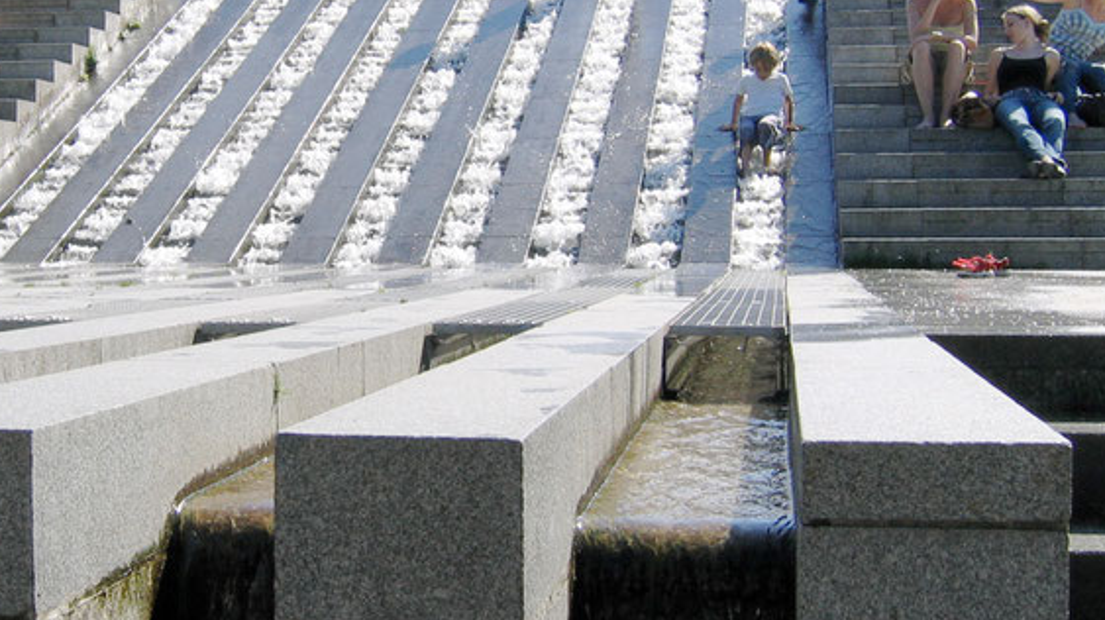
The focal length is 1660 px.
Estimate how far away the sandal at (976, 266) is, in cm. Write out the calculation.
Edges: (950, 266), (1009, 264)
Actual size: about 32.1 cm
Size in pixels = sqrt((1009 - 950)^2 + (266 - 264)^2) = 59 px
Depth = focal length * actual size / size in pixels = 1660 * 32.1 / 59 = 903.2 cm
